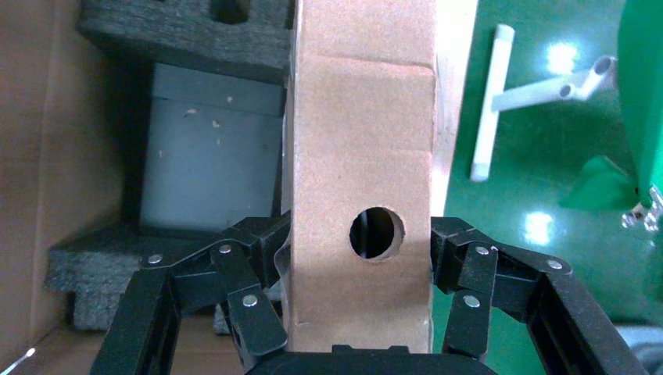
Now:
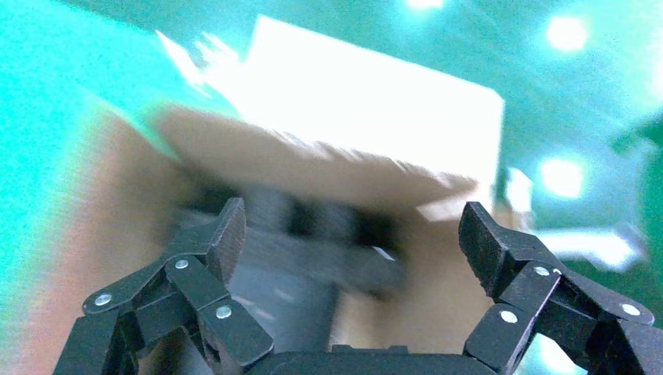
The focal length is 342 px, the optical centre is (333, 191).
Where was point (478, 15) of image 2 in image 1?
out of view
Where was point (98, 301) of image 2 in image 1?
on the gripper
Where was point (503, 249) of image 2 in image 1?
on the gripper
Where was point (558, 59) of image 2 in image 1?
out of view
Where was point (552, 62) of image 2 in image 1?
out of view
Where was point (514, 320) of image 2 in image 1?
on the gripper
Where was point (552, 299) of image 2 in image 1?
on the gripper
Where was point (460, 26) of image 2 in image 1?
out of view
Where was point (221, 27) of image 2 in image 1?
out of view
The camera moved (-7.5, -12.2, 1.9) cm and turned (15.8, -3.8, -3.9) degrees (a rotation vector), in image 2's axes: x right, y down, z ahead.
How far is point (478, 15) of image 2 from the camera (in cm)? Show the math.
Match in image 1: out of view, so can't triangulate
Estimated depth ≈ 45.3 cm
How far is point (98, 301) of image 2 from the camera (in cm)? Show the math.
Match in image 1: it moves with the camera, so can't triangulate
Estimated depth ≈ 8.7 cm
